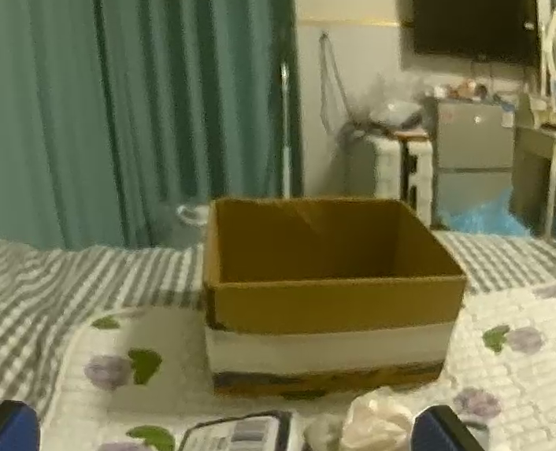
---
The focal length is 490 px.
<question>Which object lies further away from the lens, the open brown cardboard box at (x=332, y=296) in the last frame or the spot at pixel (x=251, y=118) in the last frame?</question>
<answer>The spot at pixel (x=251, y=118) in the last frame.</answer>
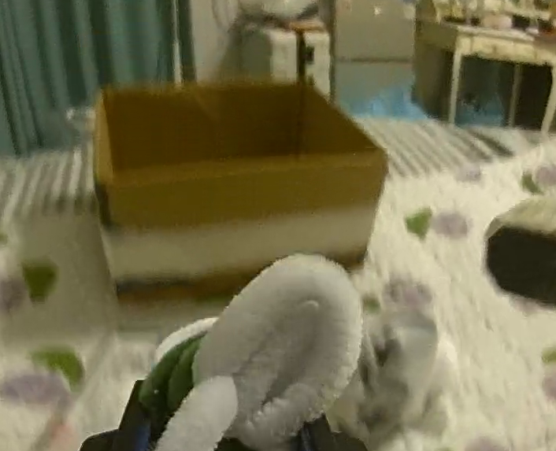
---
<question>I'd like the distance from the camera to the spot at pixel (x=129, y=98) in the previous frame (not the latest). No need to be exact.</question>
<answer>Approximately 2.2 meters.</answer>
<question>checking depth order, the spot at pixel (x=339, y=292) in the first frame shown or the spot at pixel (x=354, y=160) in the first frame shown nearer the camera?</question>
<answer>The spot at pixel (x=339, y=292) in the first frame shown.</answer>
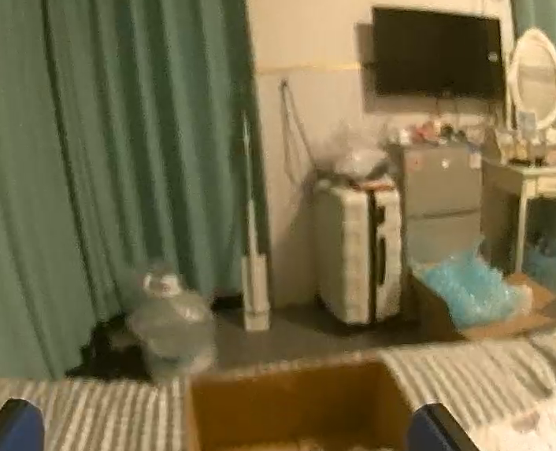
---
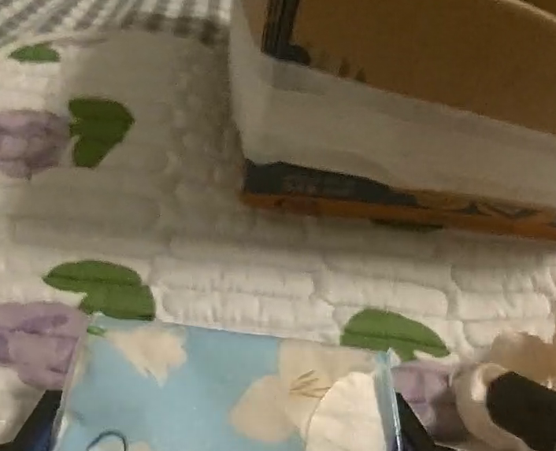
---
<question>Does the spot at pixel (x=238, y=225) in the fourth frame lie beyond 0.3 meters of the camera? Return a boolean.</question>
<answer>False</answer>
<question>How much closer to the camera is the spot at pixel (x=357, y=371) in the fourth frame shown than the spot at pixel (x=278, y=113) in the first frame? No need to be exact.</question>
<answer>2.2 meters.</answer>
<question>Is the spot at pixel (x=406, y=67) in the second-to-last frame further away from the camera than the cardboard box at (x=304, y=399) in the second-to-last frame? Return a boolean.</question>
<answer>True</answer>
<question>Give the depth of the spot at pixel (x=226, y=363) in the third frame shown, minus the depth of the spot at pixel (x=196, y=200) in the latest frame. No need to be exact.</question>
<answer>1.7 meters.</answer>
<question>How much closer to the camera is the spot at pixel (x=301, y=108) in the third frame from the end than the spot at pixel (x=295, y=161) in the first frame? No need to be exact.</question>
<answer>1.8 meters.</answer>
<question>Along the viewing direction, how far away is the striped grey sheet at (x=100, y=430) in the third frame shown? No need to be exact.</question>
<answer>Approximately 0.5 meters.</answer>
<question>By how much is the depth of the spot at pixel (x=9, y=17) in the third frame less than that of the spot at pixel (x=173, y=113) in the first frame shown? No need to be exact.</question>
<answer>0.8 meters.</answer>
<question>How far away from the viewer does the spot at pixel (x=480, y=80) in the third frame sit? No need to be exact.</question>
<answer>Approximately 2.3 meters.</answer>
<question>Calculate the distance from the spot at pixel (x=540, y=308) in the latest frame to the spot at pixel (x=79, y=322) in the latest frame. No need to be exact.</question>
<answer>Approximately 0.2 meters.</answer>
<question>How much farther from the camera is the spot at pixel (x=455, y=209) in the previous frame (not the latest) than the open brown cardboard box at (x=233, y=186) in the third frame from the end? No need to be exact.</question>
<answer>1.7 meters.</answer>
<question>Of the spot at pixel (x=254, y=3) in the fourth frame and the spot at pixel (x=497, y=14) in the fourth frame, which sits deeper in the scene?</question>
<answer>The spot at pixel (x=254, y=3) in the fourth frame.</answer>
